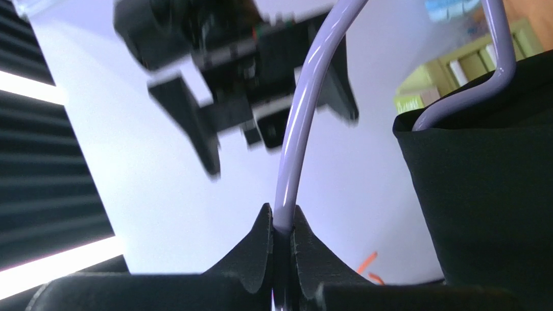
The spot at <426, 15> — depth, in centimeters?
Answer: 69.6
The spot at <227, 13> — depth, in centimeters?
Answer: 27.1
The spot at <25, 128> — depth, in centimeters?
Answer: 181.7
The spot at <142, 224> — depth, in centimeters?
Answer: 80.5
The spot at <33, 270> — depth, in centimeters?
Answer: 159.9
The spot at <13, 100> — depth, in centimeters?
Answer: 180.8
